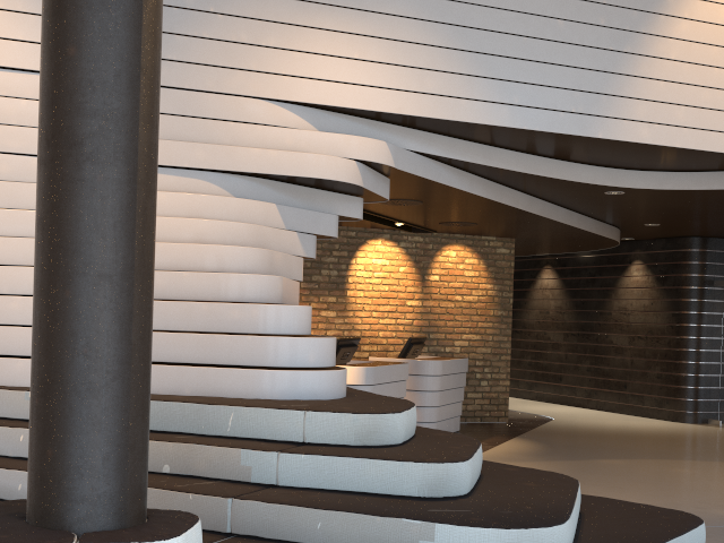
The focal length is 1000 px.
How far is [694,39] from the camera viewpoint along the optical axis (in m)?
8.76

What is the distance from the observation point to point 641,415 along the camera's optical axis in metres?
15.5

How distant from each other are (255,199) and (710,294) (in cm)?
981

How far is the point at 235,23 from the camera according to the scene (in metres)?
6.92

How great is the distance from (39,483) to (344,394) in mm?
2959

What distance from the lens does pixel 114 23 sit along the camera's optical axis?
9.75ft

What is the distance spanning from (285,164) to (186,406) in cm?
238

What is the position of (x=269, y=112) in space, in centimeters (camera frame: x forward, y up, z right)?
(704, 111, -65)

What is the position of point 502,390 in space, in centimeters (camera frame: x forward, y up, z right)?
(1386, -165, 192)

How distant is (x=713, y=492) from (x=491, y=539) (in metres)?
5.21

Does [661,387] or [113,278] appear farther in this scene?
[661,387]

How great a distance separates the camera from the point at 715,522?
727 centimetres

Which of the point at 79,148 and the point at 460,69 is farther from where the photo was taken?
the point at 460,69

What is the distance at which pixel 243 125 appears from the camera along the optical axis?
6933mm

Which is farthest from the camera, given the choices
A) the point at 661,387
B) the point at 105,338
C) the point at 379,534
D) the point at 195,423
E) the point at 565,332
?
the point at 565,332

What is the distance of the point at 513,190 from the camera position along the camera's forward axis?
10095 millimetres

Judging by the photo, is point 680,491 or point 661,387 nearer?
point 680,491

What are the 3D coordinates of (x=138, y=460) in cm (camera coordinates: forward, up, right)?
(301, -59, -69)

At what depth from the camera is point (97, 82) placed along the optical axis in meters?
2.95

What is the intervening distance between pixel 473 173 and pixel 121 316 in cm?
655

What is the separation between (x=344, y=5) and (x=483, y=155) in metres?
2.00

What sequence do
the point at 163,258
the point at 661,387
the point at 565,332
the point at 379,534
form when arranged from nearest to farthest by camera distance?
the point at 379,534 < the point at 163,258 < the point at 661,387 < the point at 565,332

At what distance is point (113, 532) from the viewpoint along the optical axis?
2878 millimetres
